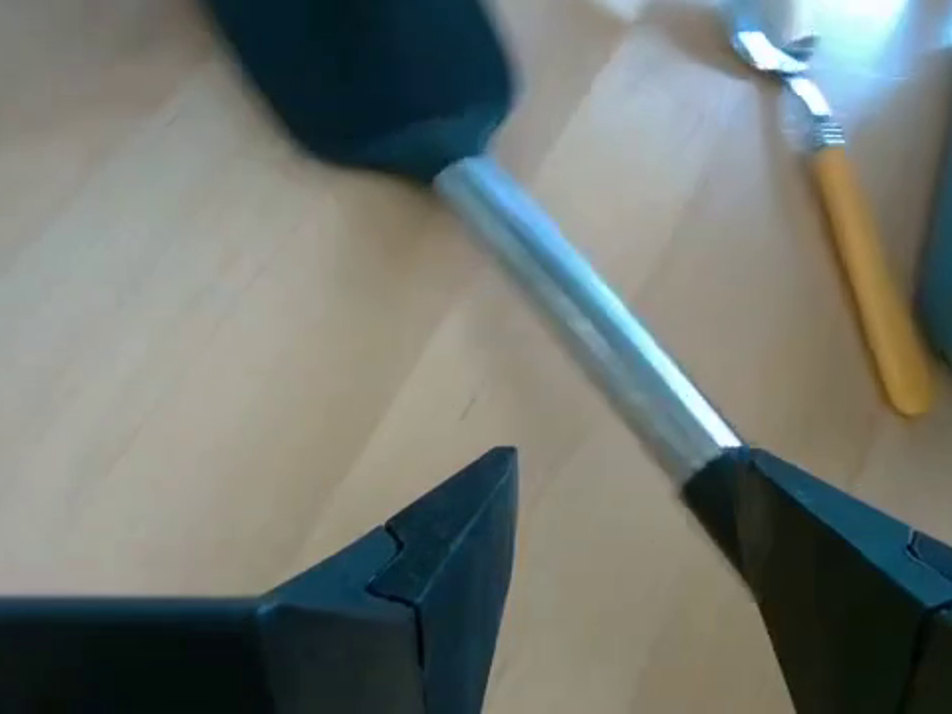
From the camera's view, which of left or right makes the statement 'the black spatula seen at (x=381, y=76) lies to the ___ of the metal shaft seen at (x=556, y=290)' untrue? -> Right.
Viewed from the camera, which direction does the metal shaft seen at (x=556, y=290) move if it trades places with the black spatula seen at (x=381, y=76): left or right? -> Left.
If you read the photo like a line of Hebrew text, does the pale wooden handle seen at (x=897, y=346) come after or before the middle? -> Before.
